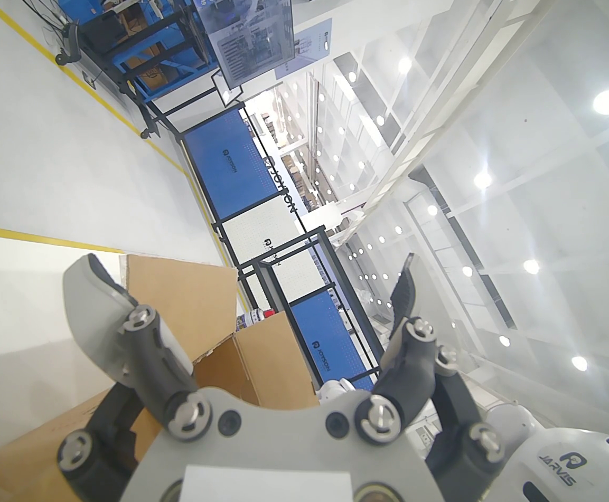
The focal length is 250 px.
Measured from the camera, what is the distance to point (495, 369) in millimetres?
6187

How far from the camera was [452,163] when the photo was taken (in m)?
5.553

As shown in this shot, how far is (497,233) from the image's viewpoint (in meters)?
5.360

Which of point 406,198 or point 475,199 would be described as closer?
point 475,199

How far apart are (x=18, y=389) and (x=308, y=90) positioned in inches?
268.38

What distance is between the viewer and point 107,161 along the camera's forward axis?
165.8cm

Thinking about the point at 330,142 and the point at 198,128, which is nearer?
the point at 198,128

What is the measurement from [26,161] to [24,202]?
249 millimetres

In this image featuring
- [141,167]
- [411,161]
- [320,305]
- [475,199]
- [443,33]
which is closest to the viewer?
[141,167]

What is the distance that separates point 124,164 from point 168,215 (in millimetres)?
565

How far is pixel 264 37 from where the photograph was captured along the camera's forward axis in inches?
95.82

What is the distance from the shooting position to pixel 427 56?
4.616 m

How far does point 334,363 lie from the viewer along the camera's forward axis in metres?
3.073

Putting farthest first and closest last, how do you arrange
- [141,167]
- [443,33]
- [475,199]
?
[475,199] → [443,33] → [141,167]

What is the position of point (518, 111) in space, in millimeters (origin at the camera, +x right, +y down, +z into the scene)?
(3700, -2408, 4329)

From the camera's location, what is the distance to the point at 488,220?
5410mm

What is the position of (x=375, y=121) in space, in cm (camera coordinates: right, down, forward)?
(169.0, -309.6, 604.3)

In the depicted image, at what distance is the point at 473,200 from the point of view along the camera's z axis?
17.635ft

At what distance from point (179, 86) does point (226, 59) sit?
2.557 ft

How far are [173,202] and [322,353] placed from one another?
241.7 cm

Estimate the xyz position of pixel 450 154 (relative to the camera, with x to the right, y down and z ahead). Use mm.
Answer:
(3135, -2066, 5537)

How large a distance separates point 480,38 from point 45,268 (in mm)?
5720

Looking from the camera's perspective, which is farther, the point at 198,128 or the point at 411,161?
the point at 411,161
